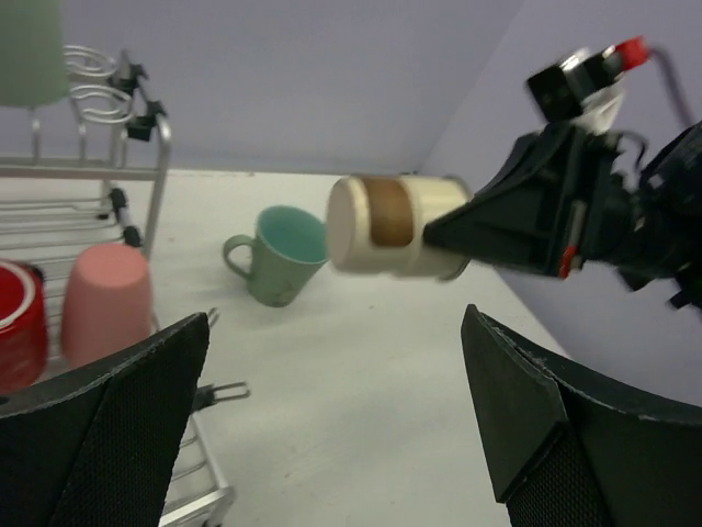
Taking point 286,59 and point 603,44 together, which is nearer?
point 286,59

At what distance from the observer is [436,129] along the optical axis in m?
1.032

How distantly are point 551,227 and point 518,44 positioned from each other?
0.793 meters

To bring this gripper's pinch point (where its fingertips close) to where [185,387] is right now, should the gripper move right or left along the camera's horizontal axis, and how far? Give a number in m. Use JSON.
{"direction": "left", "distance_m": 0.048}

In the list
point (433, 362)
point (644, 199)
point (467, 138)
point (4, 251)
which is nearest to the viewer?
point (644, 199)

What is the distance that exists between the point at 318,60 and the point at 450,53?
0.997 ft

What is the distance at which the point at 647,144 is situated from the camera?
0.734 m

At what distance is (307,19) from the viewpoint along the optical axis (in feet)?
2.181

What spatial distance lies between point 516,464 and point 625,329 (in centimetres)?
83.4

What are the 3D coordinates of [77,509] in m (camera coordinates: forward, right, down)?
(0.089, -0.059, 0.051)

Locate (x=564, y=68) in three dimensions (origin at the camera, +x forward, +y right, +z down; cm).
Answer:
(28.2, 13.8, -13.2)

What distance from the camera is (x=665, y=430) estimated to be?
0.052 metres

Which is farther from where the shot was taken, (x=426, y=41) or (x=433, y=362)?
(x=426, y=41)

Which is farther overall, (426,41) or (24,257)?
(426,41)

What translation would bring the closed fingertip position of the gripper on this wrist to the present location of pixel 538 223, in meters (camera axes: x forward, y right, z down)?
(0.124, 0.123, -0.052)

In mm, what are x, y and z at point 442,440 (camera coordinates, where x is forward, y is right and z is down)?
(553, 110, 225)

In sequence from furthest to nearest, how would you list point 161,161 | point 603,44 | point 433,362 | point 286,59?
point 603,44 > point 286,59 > point 433,362 > point 161,161

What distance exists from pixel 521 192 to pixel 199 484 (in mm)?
380

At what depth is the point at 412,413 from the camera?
22.15 inches

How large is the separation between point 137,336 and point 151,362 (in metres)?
0.296

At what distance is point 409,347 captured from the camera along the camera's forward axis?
64.5cm

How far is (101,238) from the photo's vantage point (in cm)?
54.1

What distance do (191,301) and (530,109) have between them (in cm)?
76.3

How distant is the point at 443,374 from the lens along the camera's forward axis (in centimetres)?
63.7

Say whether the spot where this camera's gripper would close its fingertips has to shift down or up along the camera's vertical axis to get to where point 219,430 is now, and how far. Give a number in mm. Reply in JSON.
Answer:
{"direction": "down", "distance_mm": 146}

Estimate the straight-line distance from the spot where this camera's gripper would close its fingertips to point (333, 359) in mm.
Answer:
433

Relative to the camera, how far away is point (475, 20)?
2.756ft
